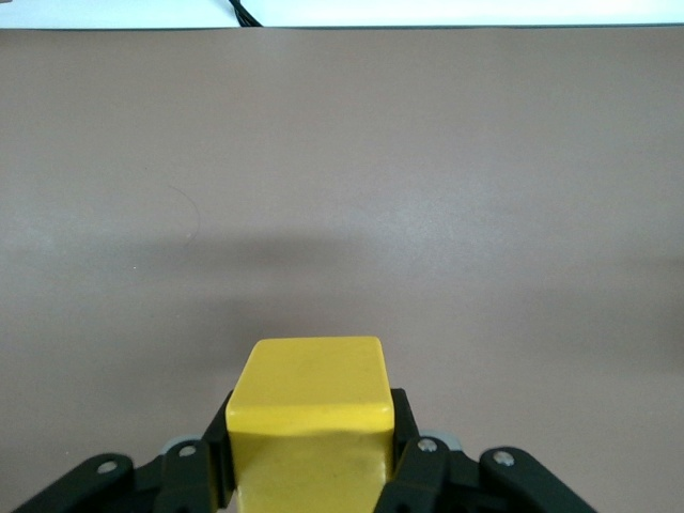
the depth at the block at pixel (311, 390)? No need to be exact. Approximately 13 centimetres.
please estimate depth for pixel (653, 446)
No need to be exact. Approximately 37 centimetres.
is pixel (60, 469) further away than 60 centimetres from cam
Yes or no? No.
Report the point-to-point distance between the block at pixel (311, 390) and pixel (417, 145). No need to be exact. Approximately 29 centimetres.
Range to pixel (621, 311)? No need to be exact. Approximately 37 centimetres.
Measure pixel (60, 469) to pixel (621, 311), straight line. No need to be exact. Approximately 53 centimetres.
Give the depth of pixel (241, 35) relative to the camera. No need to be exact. Approximately 37 centimetres.
